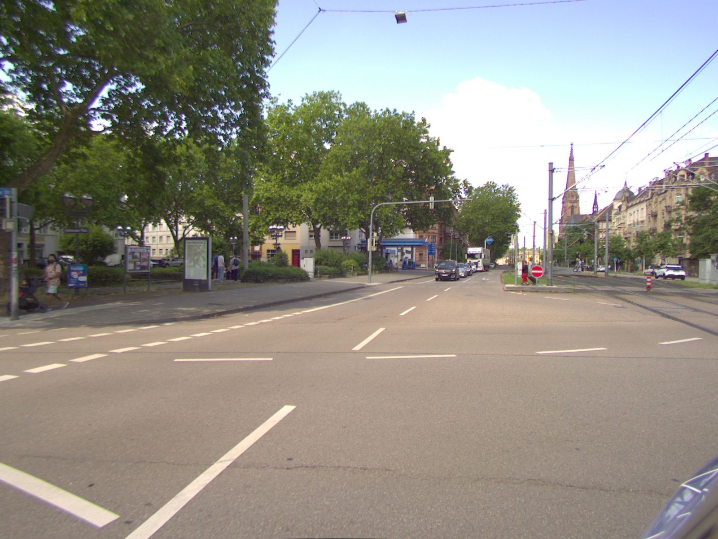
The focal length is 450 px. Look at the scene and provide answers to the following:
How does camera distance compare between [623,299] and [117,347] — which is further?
[623,299]

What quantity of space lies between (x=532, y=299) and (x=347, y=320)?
9.73 metres

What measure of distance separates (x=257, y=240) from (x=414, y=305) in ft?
182

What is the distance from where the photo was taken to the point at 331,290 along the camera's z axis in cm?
2294

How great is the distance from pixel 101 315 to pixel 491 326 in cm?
1044

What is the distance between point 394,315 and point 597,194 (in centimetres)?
2195

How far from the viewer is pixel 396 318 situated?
12.1 m

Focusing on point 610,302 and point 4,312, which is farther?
point 610,302

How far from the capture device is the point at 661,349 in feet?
26.3

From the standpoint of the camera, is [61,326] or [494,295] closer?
[61,326]

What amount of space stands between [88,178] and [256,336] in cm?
4120

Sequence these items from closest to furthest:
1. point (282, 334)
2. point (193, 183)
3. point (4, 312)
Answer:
point (282, 334), point (4, 312), point (193, 183)

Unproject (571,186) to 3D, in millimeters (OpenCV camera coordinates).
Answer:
(12782, -4830, 27582)

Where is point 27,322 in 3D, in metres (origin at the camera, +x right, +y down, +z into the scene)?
(-8.60, 1.32, 11.14)

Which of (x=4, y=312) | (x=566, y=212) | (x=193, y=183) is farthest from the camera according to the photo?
(x=193, y=183)

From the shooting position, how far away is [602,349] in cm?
788

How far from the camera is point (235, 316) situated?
1309 cm

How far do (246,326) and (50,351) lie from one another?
4195 mm

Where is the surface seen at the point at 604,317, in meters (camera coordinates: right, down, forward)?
(6.73, 1.27, 12.60)

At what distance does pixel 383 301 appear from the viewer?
1839cm

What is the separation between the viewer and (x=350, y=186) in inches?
1935

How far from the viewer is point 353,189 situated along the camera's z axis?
4910 centimetres

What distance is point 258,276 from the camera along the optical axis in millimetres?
28014
